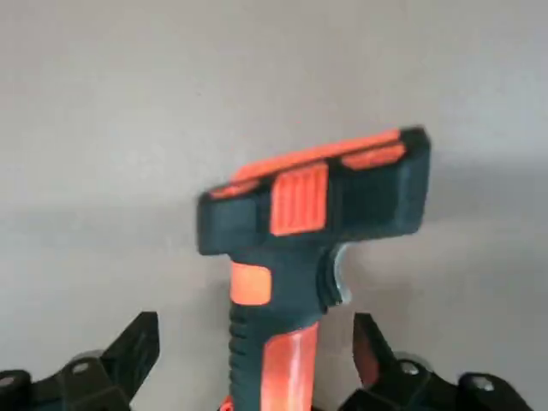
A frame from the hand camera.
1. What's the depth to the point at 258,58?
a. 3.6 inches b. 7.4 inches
b
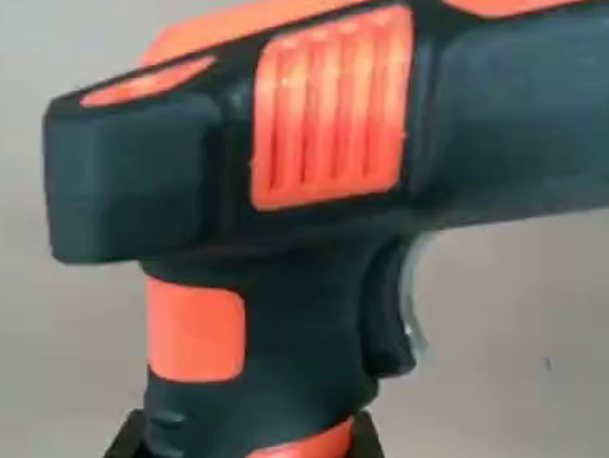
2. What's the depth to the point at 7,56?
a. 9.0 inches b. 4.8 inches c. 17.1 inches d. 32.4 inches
c
